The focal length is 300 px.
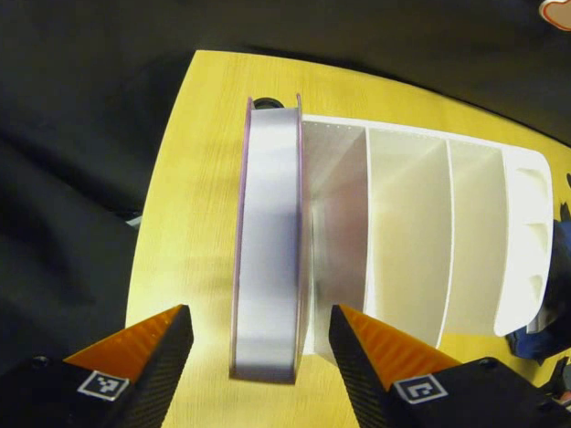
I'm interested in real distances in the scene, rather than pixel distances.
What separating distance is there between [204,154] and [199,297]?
206mm

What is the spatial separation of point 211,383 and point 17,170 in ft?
1.459

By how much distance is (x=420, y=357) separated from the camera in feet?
0.303

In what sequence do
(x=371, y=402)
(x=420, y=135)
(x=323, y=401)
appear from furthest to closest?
(x=323, y=401), (x=420, y=135), (x=371, y=402)

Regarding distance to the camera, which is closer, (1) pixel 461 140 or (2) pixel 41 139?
(1) pixel 461 140

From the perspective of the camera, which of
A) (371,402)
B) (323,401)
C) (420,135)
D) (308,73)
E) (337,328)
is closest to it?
(371,402)

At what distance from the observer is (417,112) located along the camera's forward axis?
1.497 ft

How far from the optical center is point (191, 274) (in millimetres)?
327

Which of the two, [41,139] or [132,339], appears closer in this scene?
[132,339]

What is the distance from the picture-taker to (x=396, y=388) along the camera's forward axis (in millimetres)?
70

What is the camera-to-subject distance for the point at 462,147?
248 millimetres

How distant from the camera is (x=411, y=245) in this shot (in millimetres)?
289

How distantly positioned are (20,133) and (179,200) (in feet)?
0.950

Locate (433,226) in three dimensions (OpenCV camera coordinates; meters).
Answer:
(0.139, 0.015, 0.251)

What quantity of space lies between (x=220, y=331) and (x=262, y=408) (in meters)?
0.139

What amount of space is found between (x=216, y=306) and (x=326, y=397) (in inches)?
8.14

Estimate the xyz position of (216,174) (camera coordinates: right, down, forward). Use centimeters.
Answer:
(-8.8, -5.6, 36.1)

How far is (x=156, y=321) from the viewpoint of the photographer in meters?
0.121

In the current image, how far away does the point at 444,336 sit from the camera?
0.375m

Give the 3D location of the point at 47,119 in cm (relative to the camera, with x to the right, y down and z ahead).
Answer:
(-34.2, -15.0, 29.6)

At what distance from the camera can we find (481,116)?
19.33 inches

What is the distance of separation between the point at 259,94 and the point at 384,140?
0.837 ft

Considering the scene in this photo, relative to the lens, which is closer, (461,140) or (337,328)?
(337,328)
